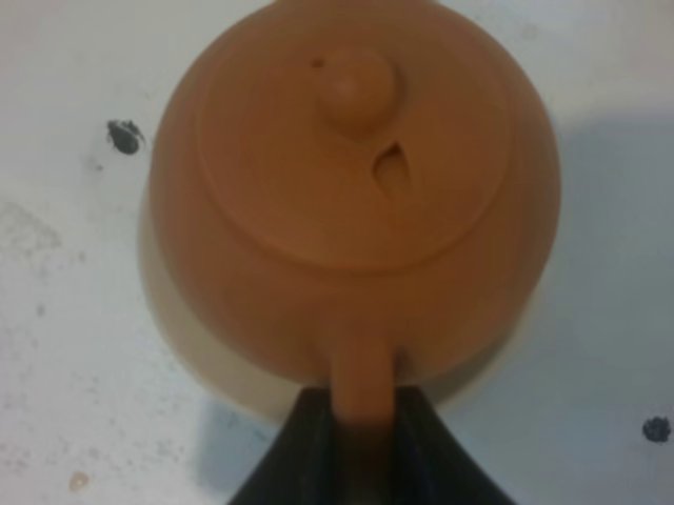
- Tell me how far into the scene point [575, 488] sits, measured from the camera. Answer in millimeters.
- 170 mm
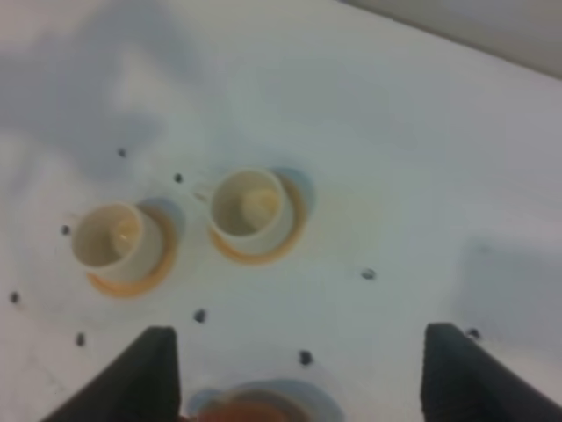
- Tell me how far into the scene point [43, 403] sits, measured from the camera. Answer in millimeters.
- 384 mm
